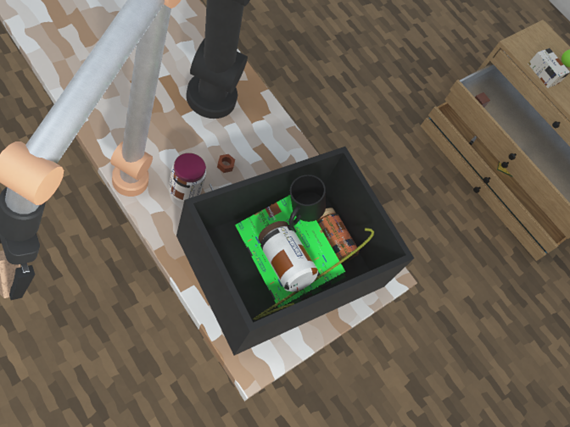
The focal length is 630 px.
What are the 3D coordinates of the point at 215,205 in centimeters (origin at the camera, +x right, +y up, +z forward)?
(-14.7, 1.7, 135.0)

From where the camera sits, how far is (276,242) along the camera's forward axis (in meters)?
1.302

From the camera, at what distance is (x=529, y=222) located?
8.426 ft

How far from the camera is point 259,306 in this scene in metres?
1.397

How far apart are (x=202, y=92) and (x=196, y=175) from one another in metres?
0.277

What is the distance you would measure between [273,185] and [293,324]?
30.8cm

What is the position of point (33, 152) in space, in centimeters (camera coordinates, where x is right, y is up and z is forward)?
(-33.9, 8.3, 85.2)

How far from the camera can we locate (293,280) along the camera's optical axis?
49.99 inches

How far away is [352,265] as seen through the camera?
1.502 metres

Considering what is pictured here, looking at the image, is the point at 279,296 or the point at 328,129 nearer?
the point at 279,296

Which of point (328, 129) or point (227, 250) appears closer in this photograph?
point (227, 250)

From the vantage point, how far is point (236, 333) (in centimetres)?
126.8

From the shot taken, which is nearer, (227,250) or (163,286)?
(227,250)

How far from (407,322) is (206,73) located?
1324mm

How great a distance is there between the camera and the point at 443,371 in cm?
232.1

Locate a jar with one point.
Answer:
(338, 235)

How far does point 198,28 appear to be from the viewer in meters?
1.729

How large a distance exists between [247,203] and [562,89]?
5.616 feet

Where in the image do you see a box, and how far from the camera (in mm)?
[2, 273], 1059 mm
